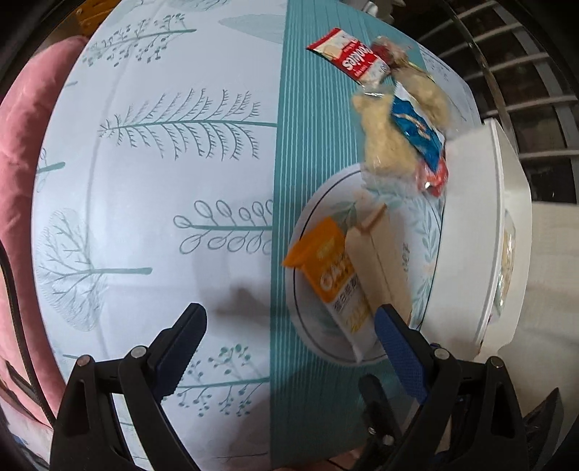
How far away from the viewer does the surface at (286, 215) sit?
About 0.167 meters
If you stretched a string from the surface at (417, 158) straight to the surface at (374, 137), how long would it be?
About 0.050 meters
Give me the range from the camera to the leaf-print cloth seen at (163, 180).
About 0.137 meters
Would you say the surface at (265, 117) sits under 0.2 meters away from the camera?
Yep
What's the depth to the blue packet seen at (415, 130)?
About 0.149 meters
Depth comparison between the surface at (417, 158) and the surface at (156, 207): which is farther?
The surface at (417, 158)
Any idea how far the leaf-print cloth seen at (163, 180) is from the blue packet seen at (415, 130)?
About 0.204 meters
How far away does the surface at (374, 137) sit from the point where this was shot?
About 0.159 meters
